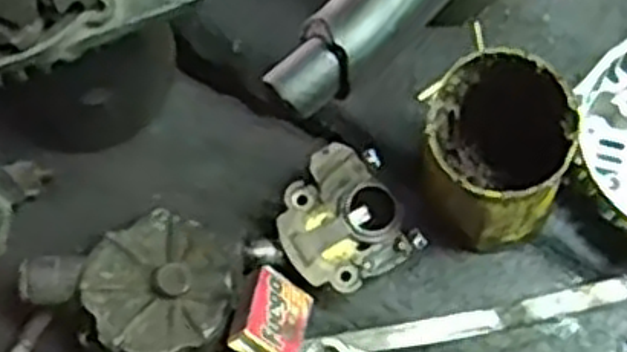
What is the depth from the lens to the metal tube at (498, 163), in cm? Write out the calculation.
Edges: (496, 48), (495, 252)
Real size across the view ~ 10.6 cm
Apparent size = sqrt((496 - 495)**2 + (252 - 48)**2) = 204 px
Focal length ~ 960 px
Distance from the camera = focal length * real size / apparent size = 960 * 10.6 / 204 = 49.9 cm
